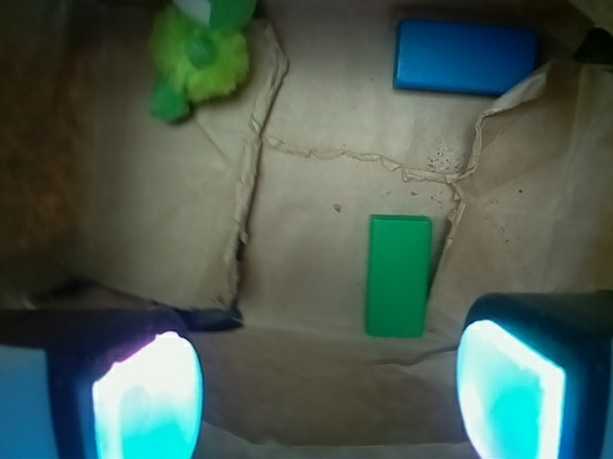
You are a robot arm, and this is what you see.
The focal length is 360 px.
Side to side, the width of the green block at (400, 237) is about 29 millimetres.
